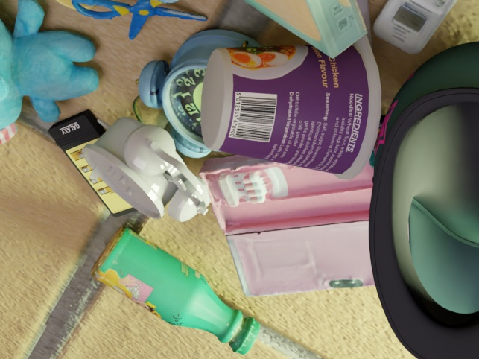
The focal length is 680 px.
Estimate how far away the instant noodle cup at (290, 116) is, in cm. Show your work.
Opposite edges: (200, 107), (380, 107)
Physical size ≈ 15.1 cm
Size in pixels = 380 - 200 = 180 px
Distance = focal length · physical size / size in pixels = 680 · 15.1 / 180 = 57.0 cm
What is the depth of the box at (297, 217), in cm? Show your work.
Opposite edges: (200, 172), (373, 172)
Physical size ≈ 18.4 cm
Size in pixels = 373 - 200 = 173 px
Distance = focal length · physical size / size in pixels = 680 · 18.4 / 173 = 72.3 cm
